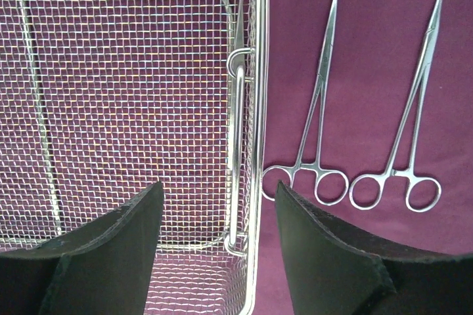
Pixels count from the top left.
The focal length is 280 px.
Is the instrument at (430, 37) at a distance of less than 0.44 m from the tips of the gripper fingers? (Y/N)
Y
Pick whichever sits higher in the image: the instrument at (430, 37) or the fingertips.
the instrument at (430, 37)
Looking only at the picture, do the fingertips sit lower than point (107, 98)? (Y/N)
Y
